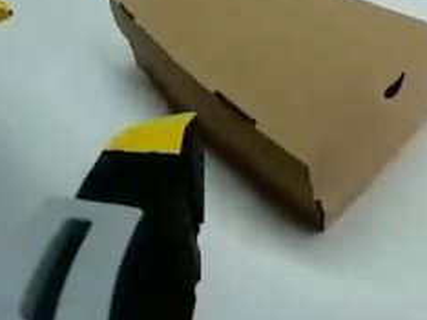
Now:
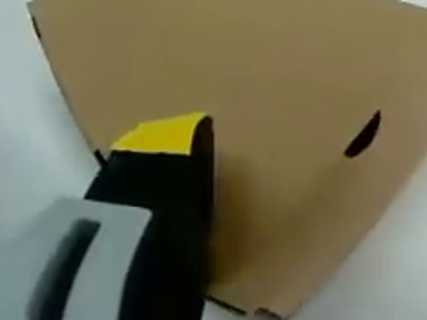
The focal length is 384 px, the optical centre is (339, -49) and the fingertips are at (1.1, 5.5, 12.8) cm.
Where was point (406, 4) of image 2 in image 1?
[412, 18]
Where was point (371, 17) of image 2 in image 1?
[392, 24]
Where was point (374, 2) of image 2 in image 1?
[389, 15]
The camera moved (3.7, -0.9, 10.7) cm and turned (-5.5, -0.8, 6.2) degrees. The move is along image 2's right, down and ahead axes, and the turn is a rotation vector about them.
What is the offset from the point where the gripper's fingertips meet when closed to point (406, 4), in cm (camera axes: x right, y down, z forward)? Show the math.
In image 1: (412, 18)
Lens distortion: small
Corrected for the turn = (412, 18) rotated by (5.5, 0.8, -6.2) degrees = (422, -28)
Parallax in y = -28 - 4 = -32 px
Pixels from centre = -28 - (-49) = 21 px
Depth = (focal length * move down - pixels from centre * move ahead) / parallax = (384 * (-0.9) - 21 * 10.7) / (-32) = (-345.6 - 224.7) / (-32) = -570.3 / (-32) = 17.8 cm
Right of the camera = (x - centre x) * depth / focal length = (406 - 339) * 17.8 / 384 = 3.1 cm
Down from the camera = (y - centre y) * depth / focal length = (4 - (-49)) * 17.8 / 384 = 2.5 cm
From the fingertips = (right, down, depth) - fingertips = (3.1, 2.5, 17.8) - (1.1, 5.5, 12.8) = (2.0, -3.0, 5.0) cm
Between the fingers? no
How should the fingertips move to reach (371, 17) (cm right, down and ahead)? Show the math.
In image 1: (392, 24)
Lens distortion: small
Corrected for the turn = (392, 24) rotated by (5.5, 0.8, -6.2) degrees = (402, -20)
Parallax in y = -20 - 17 = -37 px
Pixels from centre = -20 - (-49) = 29 px
Depth = (focal length * move down - pixels from centre * move ahead) / parallax = (384 * (-0.9) - 29 * 10.7) / (-37) = (-345.6 - 310.3) / (-37) = -655.9 / (-37) = 17.7 cm
Right of the camera = (x - centre x) * depth / focal length = (371 - 339) * 17.7 / 384 = 1.5 cm
Down from the camera = (y - centre y) * depth / focal length = (17 - (-49)) * 17.7 / 384 = 3.0 cm
From the fingertips = (right, down, depth) - fingertips = (1.5, 3.0, 17.7) - (1.1, 5.5, 12.8) = (0.4, -2.5, 4.9) cm
Between the fingers? no
